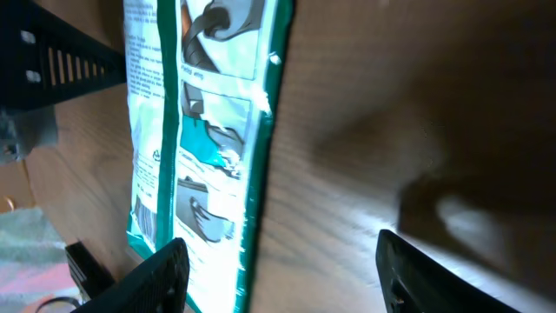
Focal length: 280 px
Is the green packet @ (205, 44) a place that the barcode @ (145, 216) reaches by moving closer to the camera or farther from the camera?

Closer

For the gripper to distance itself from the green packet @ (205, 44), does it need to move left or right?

Right

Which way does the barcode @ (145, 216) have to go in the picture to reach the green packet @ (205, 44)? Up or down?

Up

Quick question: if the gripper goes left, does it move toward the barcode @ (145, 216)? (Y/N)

Y

